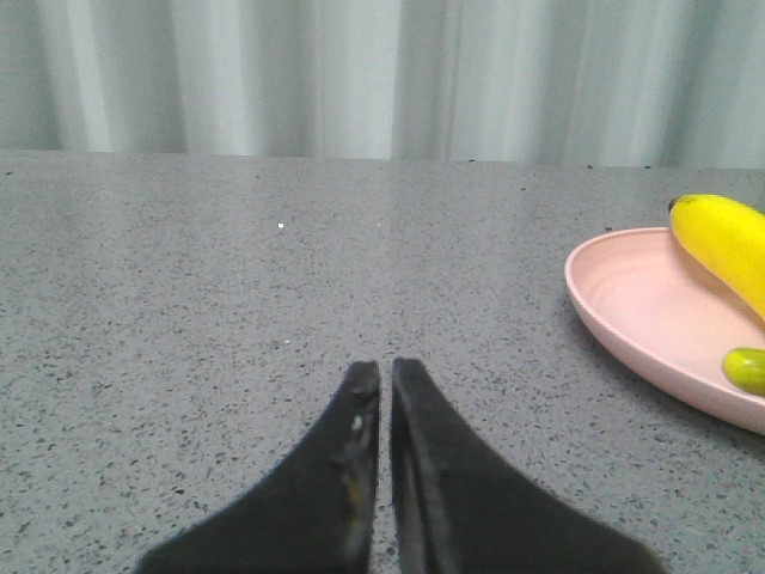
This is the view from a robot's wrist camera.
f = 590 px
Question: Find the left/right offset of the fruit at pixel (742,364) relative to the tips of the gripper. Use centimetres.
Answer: Best guess: 13.8 cm right.

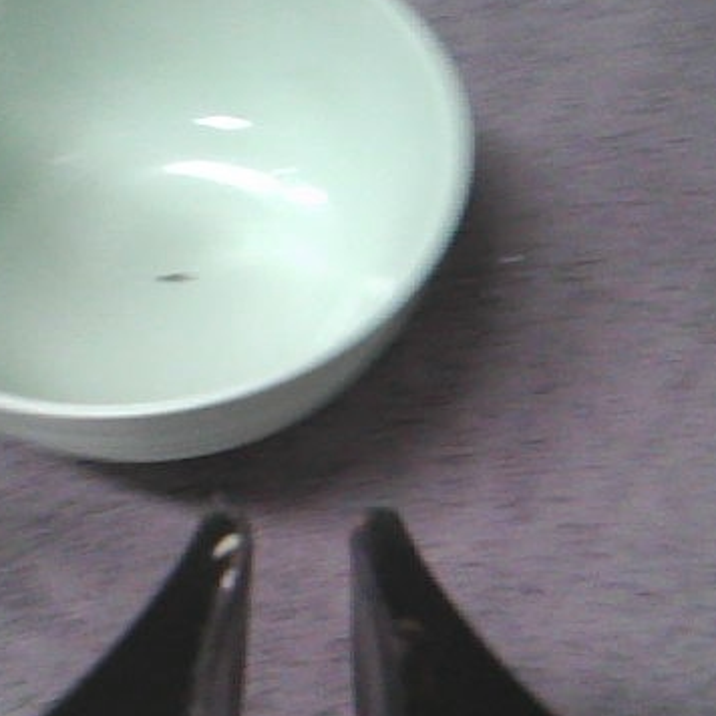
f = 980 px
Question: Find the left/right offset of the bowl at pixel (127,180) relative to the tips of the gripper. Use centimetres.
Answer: Best guess: 6.4 cm left.

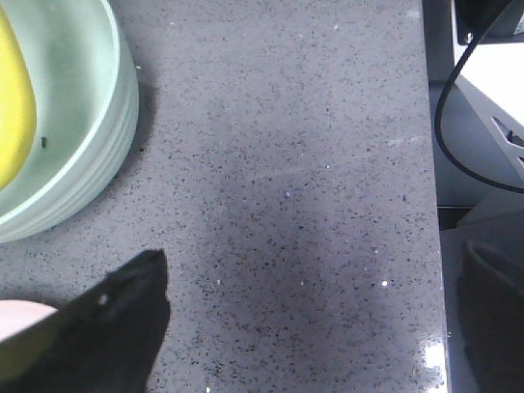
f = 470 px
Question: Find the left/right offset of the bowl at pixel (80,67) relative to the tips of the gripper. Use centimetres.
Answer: Best guess: 16.6 cm left.

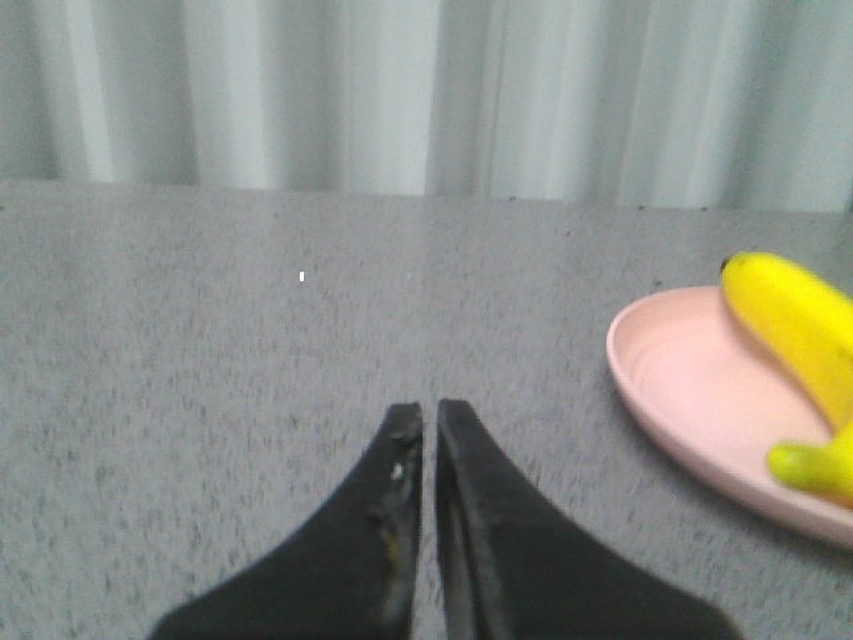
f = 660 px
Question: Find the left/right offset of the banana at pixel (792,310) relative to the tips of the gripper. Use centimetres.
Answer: Best guess: 18.7 cm right.

